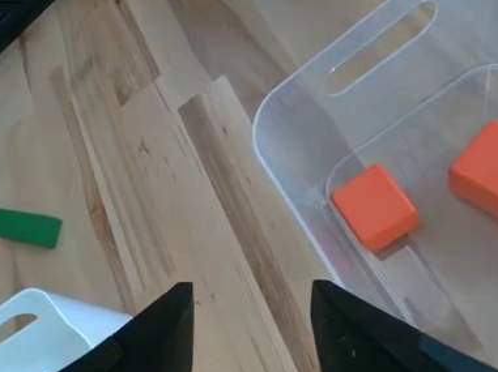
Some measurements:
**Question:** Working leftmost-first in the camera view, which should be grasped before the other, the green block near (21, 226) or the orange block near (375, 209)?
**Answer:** the green block

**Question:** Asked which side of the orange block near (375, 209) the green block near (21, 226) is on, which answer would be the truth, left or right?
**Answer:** left

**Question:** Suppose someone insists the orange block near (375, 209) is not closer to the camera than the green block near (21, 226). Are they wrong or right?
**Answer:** wrong

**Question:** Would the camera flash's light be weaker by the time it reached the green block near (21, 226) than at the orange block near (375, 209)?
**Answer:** yes

